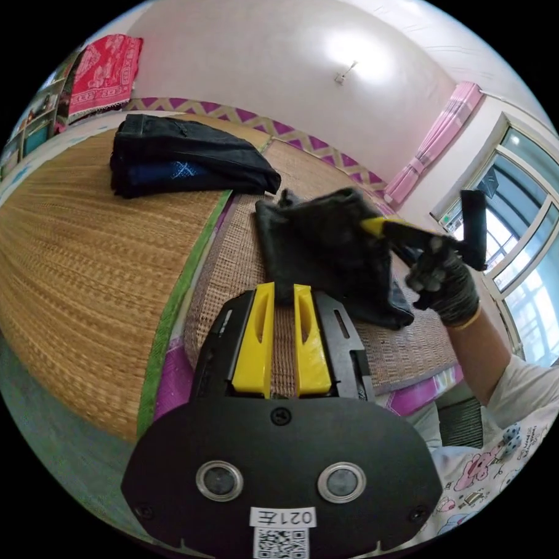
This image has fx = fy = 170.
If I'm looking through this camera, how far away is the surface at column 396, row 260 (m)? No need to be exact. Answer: 0.56 m
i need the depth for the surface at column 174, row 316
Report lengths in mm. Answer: 168 mm
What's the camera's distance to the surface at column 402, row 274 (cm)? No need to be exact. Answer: 51 cm
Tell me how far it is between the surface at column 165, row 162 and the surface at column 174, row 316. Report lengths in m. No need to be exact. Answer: 0.27 m
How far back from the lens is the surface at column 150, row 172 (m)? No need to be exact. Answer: 0.22 m
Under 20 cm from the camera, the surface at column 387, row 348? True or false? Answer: false
